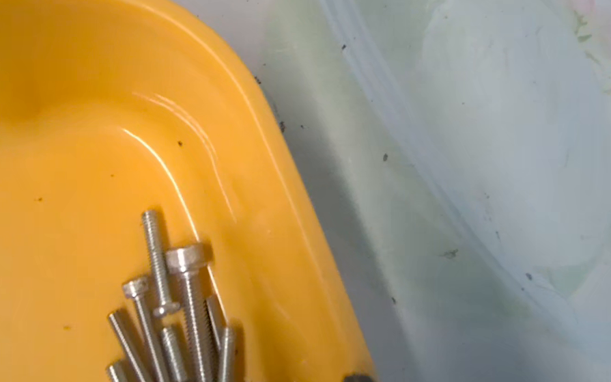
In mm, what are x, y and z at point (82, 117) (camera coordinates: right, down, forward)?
(-81, -25, 158)

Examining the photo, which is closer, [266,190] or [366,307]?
[266,190]

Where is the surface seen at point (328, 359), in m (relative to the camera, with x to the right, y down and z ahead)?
(0.005, 0.041, 0.130)

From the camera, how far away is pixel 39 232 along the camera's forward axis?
0.486ft

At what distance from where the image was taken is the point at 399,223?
0.208m

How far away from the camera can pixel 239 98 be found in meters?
0.128

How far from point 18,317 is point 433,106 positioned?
0.625 ft

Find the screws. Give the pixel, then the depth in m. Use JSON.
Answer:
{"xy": [194, 324], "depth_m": 0.159}

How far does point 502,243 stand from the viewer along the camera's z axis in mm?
228

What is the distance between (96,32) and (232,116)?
48 mm

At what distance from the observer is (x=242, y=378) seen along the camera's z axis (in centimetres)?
16.6

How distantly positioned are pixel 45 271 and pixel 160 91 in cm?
6.7

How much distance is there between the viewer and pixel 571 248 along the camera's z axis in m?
0.244

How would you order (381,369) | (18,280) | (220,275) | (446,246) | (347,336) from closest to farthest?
(347,336) < (18,280) < (220,275) < (381,369) < (446,246)

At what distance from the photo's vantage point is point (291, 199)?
0.125 m

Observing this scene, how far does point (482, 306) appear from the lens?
0.217 m

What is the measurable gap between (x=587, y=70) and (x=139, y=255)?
263 millimetres

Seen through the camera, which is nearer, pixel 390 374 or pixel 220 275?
pixel 220 275
